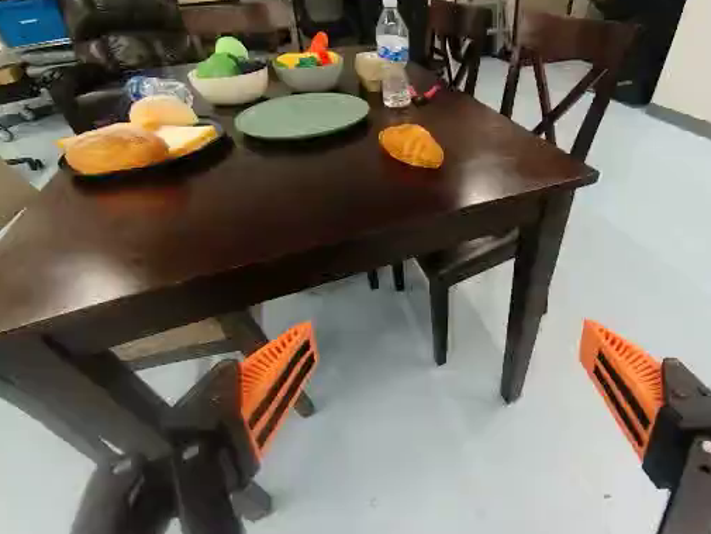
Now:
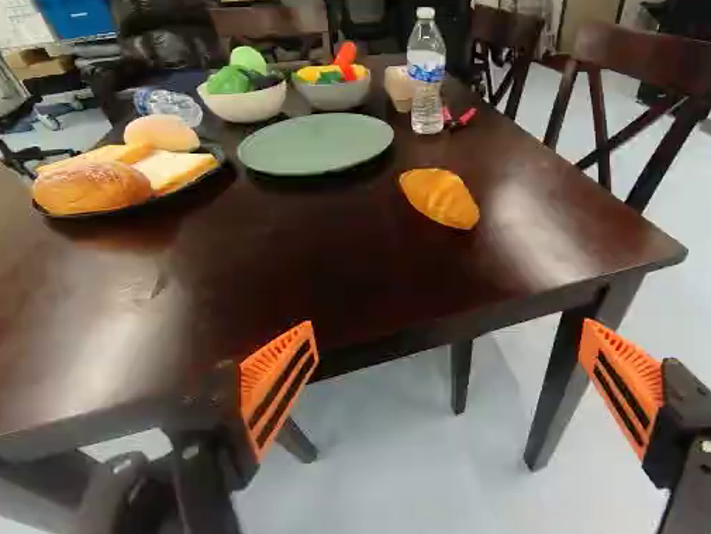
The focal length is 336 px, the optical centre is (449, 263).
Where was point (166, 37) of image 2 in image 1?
[122, 41]
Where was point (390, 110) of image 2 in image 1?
[362, 90]
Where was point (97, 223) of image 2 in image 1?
[122, 181]
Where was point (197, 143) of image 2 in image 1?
[196, 119]
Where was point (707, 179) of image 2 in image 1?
[652, 156]
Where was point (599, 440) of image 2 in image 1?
[563, 373]
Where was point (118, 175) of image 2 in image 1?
[144, 137]
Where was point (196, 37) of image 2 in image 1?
[154, 39]
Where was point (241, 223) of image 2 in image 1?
[250, 174]
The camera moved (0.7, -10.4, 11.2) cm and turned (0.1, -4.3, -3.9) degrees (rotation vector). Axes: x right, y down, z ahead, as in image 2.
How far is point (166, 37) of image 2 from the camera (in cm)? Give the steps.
Match in image 1: (122, 41)
Lens distortion: too large to triangulate
Depth: about 227.0 cm
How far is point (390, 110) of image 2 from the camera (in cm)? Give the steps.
Match in image 1: (362, 90)
Lens distortion: small
With the camera's turn undone = (362, 90) rotated by (-0.1, 4.3, 3.9) degrees = (400, 89)
Shift in y = 89 - 110 = -21 px
Pixels from centre = 89 - 263 = -174 px
Depth = (focal length * move down - pixels from centre * move ahead) / shift = (336 * (-10.4) - (-174) * 11.2) / (-21) = (-3494.4 - (-1948.8)) / (-21) = -1545.6 / (-21) = 73.6 cm
